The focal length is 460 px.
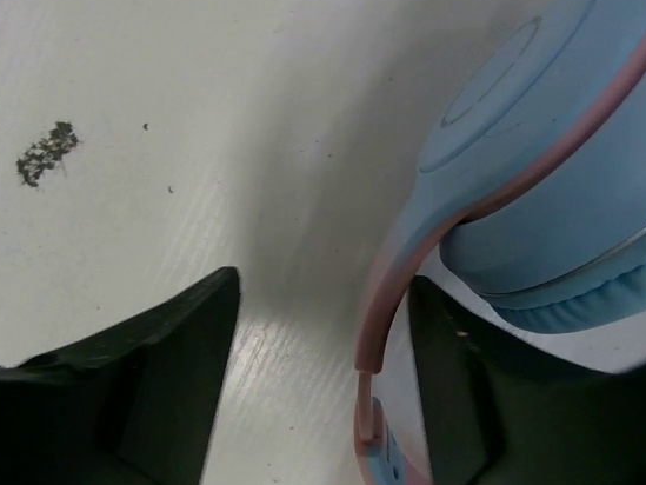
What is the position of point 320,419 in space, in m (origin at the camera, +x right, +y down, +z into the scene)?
(-0.001, 0.068, 0.179)

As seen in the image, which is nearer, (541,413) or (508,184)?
(541,413)

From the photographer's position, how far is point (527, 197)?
9.0 centimetres

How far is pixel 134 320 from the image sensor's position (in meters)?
0.103

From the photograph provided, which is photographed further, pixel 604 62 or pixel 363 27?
pixel 363 27

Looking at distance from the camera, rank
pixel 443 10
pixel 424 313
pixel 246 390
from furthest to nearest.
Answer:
pixel 246 390
pixel 443 10
pixel 424 313

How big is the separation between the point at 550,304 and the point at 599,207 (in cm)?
2.6

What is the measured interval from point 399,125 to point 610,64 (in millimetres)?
78

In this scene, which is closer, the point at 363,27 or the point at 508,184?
the point at 508,184

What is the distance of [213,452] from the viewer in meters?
0.187

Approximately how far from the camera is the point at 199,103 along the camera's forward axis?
0.160 meters

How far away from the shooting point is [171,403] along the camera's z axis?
0.099m

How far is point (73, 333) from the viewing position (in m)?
0.183

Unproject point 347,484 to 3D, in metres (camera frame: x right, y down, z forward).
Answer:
(0.010, 0.095, 0.183)

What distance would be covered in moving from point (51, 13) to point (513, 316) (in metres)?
0.178

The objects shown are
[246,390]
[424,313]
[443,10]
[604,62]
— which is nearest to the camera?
[604,62]

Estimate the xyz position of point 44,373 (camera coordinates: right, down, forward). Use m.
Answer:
(-0.041, 0.019, 0.070)

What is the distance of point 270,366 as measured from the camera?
0.580 ft

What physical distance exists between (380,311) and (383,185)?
53 millimetres

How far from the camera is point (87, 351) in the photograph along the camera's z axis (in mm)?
85

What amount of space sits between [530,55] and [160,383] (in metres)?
0.102

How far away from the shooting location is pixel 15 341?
0.186 m
